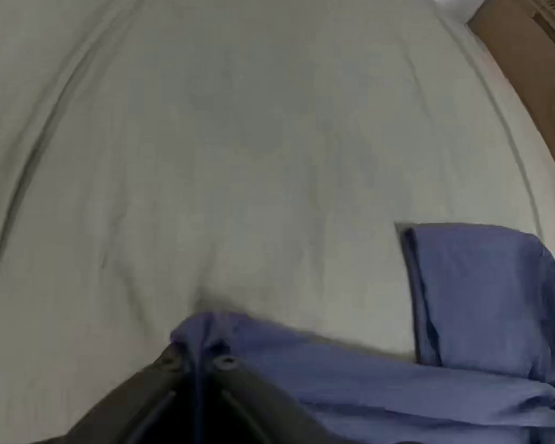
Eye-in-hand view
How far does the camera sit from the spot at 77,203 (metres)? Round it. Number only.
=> 0.12
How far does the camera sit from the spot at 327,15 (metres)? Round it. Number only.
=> 0.29
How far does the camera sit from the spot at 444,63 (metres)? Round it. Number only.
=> 0.39
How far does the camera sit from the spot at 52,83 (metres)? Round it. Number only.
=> 0.13
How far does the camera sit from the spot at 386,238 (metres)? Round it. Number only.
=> 0.18
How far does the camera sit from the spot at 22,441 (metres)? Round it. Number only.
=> 0.07
